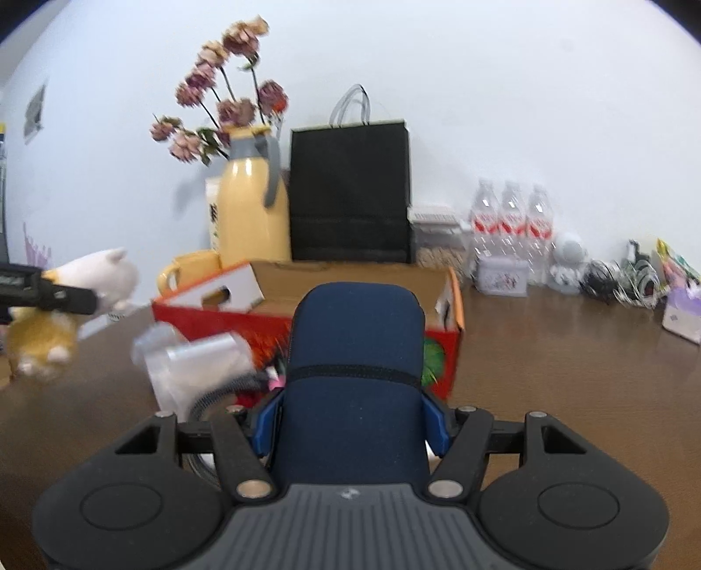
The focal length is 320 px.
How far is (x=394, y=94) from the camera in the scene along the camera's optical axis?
0.612 m

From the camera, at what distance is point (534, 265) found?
62.0cm

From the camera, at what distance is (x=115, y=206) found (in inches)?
36.42

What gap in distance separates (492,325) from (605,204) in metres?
0.499

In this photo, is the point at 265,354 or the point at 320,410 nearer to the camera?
the point at 320,410

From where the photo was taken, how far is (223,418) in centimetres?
8.8

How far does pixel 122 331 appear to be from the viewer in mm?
425

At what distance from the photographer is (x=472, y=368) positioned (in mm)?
324

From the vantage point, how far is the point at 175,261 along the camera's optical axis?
0.557 meters

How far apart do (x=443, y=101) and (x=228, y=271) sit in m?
0.583

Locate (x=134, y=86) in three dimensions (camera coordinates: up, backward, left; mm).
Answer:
(823, -742, 774)

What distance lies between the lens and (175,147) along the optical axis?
1.761ft

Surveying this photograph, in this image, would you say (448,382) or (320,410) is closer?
(320,410)

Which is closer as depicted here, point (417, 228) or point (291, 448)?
point (291, 448)

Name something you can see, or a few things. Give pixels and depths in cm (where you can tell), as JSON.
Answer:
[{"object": "clear plastic container", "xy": [192, 368]}, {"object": "navy zippered case", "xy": [357, 333], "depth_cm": 12.1}]

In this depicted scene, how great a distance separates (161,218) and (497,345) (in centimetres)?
100.6

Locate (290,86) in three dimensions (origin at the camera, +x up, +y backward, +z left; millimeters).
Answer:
(577, -659, 152)

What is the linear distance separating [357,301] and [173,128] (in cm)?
77.9
